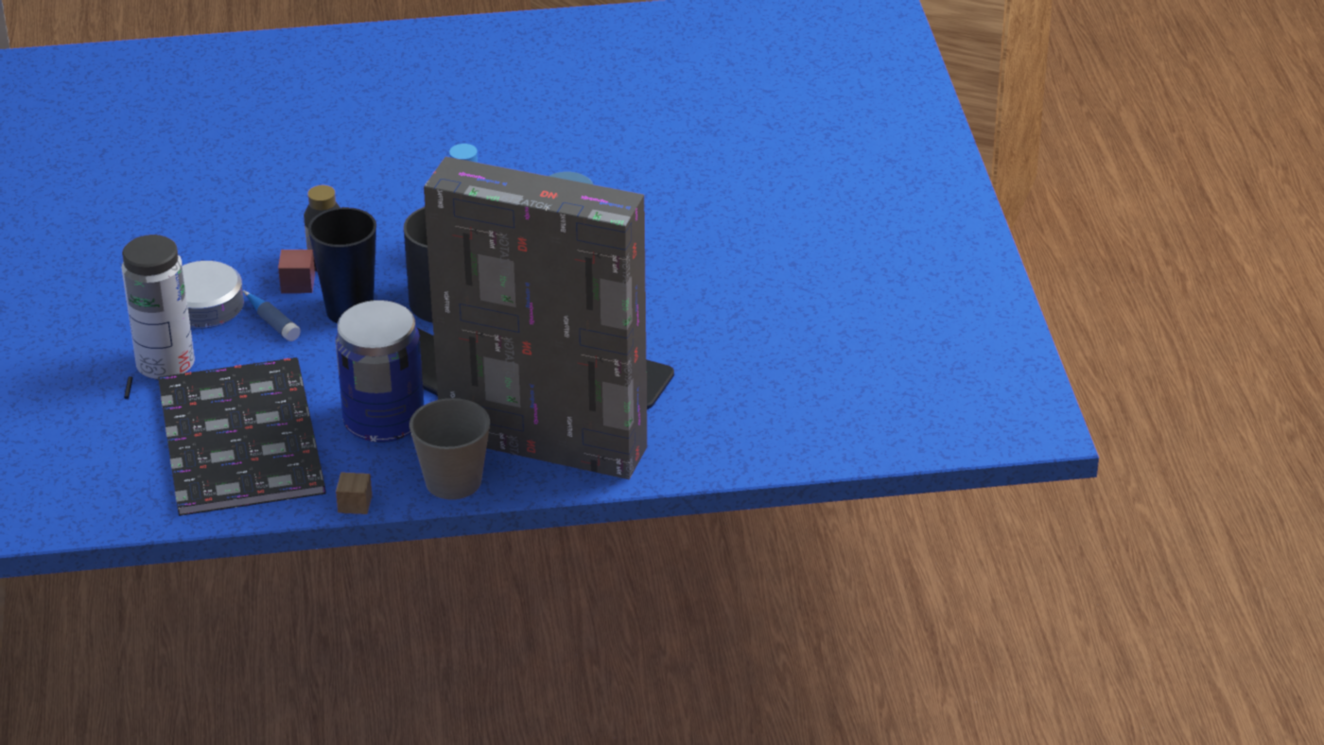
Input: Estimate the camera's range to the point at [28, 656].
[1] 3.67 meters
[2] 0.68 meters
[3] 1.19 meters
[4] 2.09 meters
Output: 1
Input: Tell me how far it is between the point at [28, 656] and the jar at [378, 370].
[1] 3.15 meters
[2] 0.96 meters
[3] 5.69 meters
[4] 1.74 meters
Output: 2
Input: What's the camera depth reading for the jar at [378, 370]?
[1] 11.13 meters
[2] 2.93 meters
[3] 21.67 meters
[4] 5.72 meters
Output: 2
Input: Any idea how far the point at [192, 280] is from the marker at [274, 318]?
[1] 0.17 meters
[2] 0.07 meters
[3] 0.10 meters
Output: 3
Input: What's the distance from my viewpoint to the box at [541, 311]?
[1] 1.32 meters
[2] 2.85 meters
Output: 2
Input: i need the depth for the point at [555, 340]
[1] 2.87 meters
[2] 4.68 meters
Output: 1
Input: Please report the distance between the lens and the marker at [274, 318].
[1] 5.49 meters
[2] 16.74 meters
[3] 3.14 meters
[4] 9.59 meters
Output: 3
